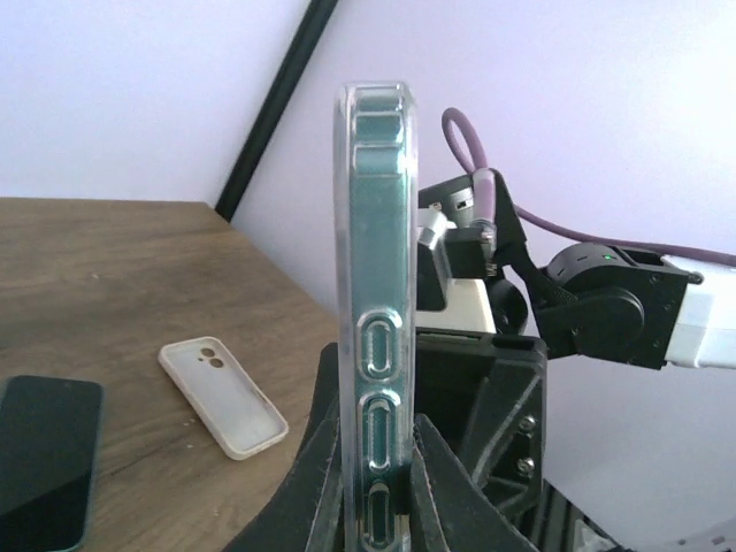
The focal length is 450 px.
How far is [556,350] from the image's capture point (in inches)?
10.16

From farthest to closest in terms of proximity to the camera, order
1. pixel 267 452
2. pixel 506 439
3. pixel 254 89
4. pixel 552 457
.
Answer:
pixel 254 89 > pixel 552 457 > pixel 267 452 > pixel 506 439

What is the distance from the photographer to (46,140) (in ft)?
1.819

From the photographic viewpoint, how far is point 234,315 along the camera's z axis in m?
0.606

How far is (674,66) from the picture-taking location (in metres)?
0.555

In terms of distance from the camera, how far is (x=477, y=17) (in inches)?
25.62

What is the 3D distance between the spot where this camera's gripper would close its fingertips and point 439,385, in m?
0.116

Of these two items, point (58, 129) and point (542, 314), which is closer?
point (542, 314)

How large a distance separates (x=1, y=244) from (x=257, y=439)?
354 millimetres

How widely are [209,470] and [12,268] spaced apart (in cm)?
30.4

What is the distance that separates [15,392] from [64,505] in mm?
108

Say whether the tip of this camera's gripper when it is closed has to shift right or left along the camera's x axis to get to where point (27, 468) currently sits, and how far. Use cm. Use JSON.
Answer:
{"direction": "left", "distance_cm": 24.9}

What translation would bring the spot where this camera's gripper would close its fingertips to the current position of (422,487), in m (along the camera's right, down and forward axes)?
(0.007, -0.005, -0.031)

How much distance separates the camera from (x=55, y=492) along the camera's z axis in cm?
31.7

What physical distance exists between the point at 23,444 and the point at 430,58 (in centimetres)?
68.1

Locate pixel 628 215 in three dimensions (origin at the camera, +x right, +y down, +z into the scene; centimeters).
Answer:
(34.0, -8.6, 59.4)

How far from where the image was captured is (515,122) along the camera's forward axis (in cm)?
64.5

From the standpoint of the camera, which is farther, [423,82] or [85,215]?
[423,82]

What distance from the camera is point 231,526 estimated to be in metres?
0.371

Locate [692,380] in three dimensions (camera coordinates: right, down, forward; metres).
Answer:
(0.416, 0.130, 0.579)

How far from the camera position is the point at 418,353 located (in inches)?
8.10

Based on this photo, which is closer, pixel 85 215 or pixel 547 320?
pixel 547 320

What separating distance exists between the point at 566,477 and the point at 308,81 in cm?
76.8

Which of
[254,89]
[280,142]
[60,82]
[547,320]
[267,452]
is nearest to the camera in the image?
[547,320]

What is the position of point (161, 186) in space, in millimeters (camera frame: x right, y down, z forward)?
(-351, -155, 745)

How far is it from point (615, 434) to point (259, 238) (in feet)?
2.235

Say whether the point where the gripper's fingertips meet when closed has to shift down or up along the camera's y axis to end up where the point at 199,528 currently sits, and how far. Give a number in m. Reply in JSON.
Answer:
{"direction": "down", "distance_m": 0.163}
